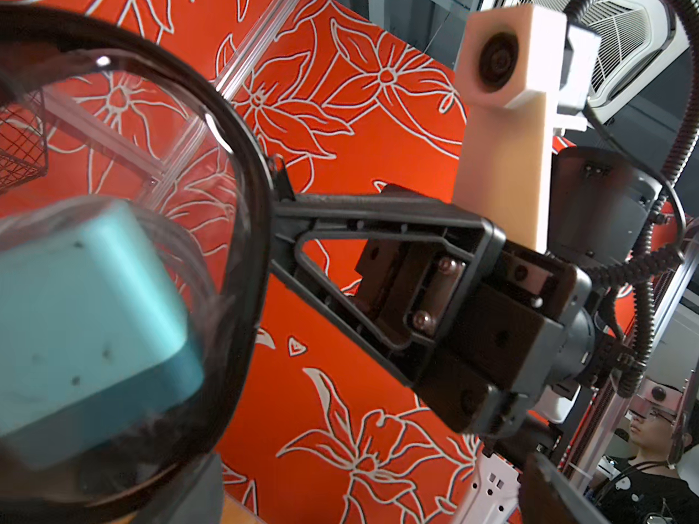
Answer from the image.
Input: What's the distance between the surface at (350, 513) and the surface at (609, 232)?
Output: The surface at (609, 232) lies at a distance from the surface at (350, 513) of about 734 mm.
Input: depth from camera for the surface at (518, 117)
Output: The camera sees the surface at (518, 117) at a depth of 130 mm.
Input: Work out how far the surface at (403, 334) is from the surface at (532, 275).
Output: Measured point to point, the surface at (403, 334) and the surface at (532, 275) are 50 mm apart.
